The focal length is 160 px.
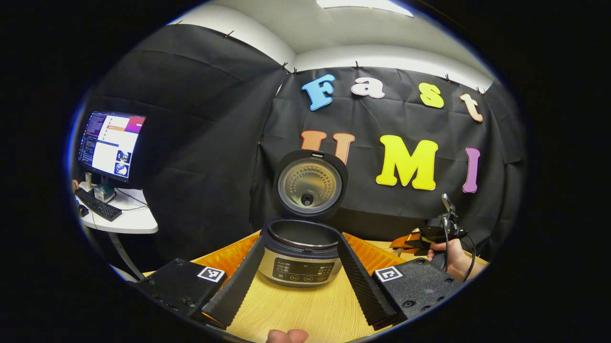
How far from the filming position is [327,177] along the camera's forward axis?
0.43m

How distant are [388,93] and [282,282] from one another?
1.12 m

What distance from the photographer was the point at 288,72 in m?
1.10

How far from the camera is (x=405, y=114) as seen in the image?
655 millimetres

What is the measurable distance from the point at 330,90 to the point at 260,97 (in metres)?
0.49

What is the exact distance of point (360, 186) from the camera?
712 millimetres

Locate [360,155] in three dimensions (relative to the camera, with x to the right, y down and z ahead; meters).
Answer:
(0.290, -0.104, 0.745)

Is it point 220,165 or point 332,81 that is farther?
point 332,81

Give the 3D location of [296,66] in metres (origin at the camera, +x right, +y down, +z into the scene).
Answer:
(-0.083, -1.207, 1.141)

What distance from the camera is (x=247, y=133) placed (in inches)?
34.07

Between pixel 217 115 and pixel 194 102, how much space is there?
18.4cm

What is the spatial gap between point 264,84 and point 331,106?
21.28 inches

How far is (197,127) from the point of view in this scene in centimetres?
64.8

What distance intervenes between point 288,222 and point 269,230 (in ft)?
0.35

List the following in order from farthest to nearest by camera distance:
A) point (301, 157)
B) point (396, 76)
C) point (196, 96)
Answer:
point (396, 76), point (196, 96), point (301, 157)

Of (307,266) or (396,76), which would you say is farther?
(396,76)

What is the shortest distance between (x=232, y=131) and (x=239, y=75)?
0.45 m

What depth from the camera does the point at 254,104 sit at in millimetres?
882

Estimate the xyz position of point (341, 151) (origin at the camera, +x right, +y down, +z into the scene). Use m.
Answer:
(0.199, -0.134, 0.789)

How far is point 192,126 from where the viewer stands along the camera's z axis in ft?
2.03

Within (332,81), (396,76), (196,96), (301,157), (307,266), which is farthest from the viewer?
(332,81)

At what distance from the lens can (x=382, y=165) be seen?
0.68 m
